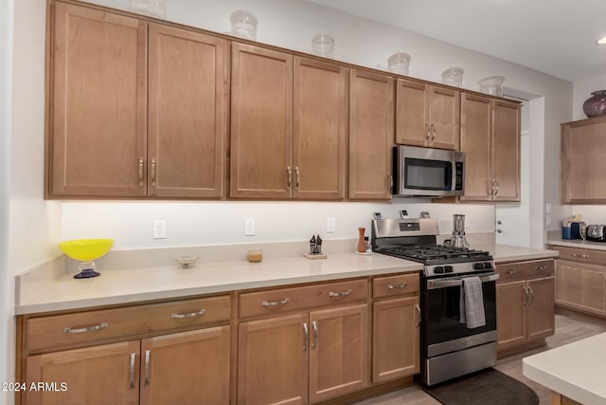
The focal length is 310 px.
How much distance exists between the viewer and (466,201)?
118 inches

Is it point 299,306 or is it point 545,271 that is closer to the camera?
point 299,306

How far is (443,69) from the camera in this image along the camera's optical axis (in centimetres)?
329

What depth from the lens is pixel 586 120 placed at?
3.97 meters

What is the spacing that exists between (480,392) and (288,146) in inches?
89.3

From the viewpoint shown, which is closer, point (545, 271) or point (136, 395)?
point (136, 395)

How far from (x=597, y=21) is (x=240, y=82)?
3330 mm

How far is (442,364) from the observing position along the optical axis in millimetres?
2312

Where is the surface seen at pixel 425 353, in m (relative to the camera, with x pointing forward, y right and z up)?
(2.28, 0.89, -1.09)

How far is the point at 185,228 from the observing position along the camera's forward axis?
222 centimetres

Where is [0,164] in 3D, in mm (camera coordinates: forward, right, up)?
(1323, -1276, 160)

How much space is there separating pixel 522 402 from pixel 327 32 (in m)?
3.19

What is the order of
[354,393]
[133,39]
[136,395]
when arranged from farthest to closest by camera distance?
[354,393]
[133,39]
[136,395]

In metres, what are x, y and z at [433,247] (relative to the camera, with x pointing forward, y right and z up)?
(2.92, 1.21, -0.41)

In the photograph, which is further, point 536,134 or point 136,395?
point 536,134

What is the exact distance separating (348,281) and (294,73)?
58.5 inches

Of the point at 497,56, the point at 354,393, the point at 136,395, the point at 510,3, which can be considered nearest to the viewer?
the point at 136,395

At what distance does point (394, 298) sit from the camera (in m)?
2.21

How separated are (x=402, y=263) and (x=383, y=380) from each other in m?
0.81

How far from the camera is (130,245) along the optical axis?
6.79 feet

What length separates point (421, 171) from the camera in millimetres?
2740

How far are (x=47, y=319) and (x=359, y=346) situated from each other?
1713 millimetres

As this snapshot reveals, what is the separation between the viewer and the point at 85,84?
67.1 inches
